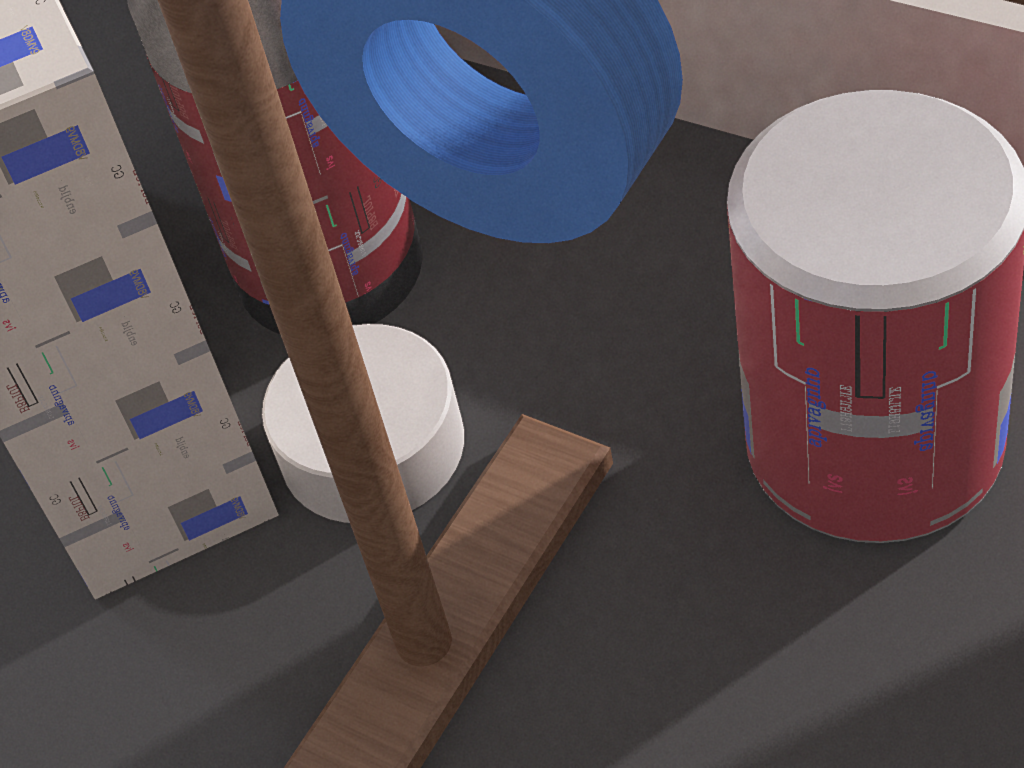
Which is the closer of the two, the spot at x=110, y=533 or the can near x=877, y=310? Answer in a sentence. The closer one is the can near x=877, y=310.
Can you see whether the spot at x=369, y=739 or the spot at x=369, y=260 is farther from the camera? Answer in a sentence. The spot at x=369, y=260 is the farther one.
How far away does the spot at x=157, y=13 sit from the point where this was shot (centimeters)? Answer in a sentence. I'd say 53.3 cm.
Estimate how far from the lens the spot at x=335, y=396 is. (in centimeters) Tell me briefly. Roughly 44.0 cm.
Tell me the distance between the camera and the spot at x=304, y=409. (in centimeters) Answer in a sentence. It's 57.8 cm away.
